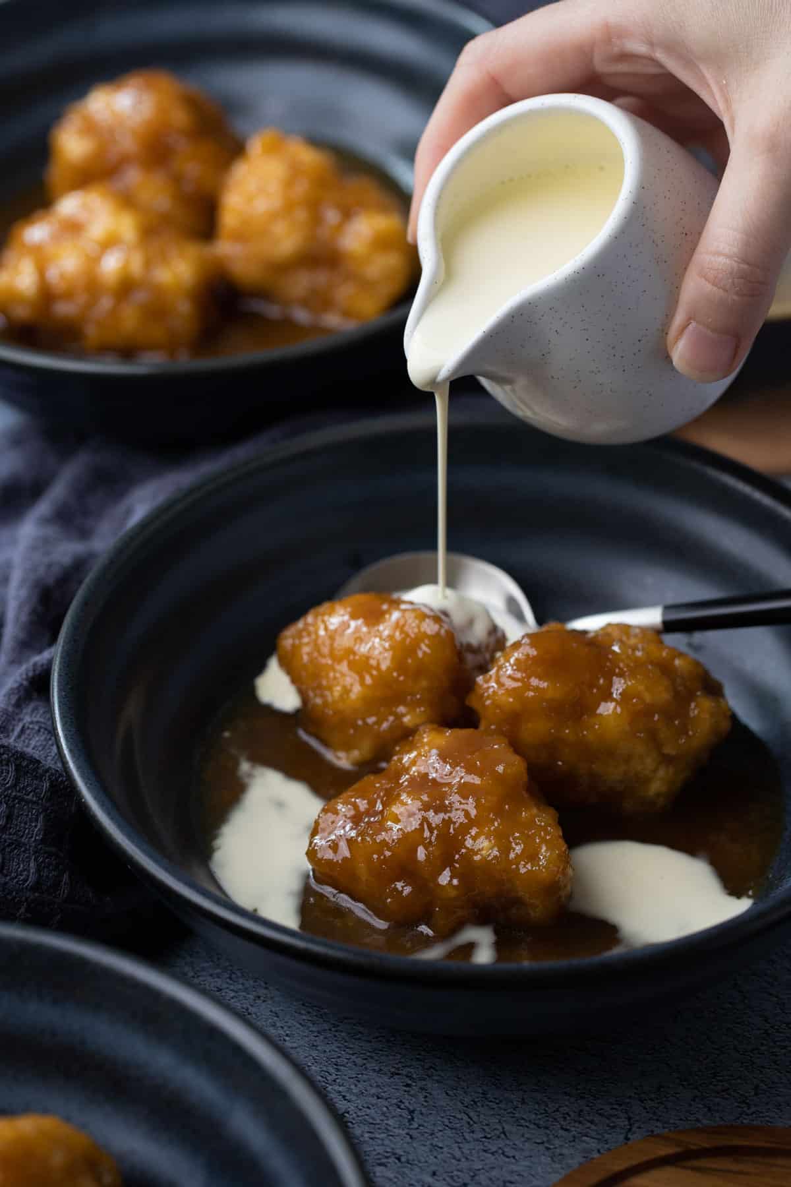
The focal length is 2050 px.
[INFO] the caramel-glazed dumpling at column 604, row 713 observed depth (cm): 42.2
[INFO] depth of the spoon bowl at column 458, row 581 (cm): 49.6
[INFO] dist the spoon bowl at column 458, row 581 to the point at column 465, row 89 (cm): 11.6
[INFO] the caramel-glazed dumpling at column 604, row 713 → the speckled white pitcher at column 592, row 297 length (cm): 8.6
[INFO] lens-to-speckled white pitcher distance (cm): 39.7
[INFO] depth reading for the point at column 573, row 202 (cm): 42.3
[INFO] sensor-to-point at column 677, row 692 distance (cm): 43.0
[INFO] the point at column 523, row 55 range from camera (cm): 45.8
